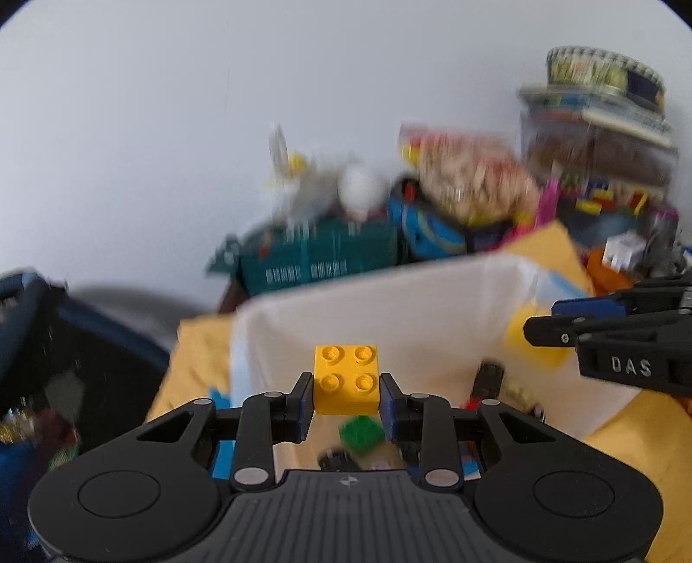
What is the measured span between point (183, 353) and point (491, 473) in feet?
1.196

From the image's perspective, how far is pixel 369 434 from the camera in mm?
258

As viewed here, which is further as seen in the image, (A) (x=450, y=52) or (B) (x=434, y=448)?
(A) (x=450, y=52)

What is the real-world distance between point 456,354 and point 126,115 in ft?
2.366

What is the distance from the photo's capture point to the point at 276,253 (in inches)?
18.63

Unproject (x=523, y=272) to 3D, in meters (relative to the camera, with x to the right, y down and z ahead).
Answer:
(0.158, -0.034, 0.255)

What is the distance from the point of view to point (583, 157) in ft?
1.255

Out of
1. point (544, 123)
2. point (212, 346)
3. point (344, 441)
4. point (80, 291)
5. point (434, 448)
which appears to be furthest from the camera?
point (80, 291)

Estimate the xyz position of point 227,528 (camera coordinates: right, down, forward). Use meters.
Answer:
(-0.021, 0.038, 0.045)

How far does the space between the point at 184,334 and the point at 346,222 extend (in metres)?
0.304

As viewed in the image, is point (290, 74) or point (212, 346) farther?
point (290, 74)

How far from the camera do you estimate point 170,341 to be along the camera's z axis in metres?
0.768

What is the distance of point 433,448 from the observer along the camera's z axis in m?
0.071

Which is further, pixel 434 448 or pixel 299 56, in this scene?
pixel 299 56

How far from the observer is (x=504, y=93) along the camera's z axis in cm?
49.6

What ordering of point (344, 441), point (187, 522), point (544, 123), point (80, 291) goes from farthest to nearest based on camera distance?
1. point (80, 291)
2. point (544, 123)
3. point (344, 441)
4. point (187, 522)

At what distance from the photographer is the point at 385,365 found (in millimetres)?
287

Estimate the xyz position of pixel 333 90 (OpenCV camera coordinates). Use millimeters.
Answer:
(-21, -402, 494)

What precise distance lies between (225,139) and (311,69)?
208 millimetres

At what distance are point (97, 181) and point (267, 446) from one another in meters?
0.756

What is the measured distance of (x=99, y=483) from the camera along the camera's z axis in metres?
0.047

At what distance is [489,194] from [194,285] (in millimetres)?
635

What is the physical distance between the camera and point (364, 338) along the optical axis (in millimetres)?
264
